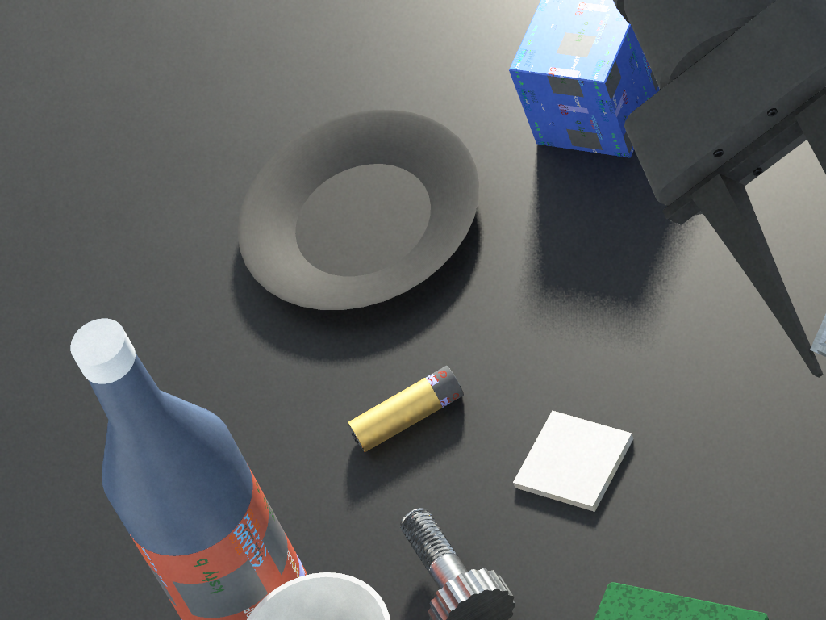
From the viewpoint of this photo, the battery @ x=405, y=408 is 2.06 meters away.
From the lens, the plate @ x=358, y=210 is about 2.18 meters away.
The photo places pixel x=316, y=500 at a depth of 2.06 meters.
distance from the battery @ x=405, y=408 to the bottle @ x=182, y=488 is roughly 0.25 meters
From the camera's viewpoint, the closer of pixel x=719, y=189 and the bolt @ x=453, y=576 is pixel x=719, y=189.
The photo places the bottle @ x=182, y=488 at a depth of 1.84 meters.
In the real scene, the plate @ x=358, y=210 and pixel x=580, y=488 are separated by 0.28 meters, point to point.
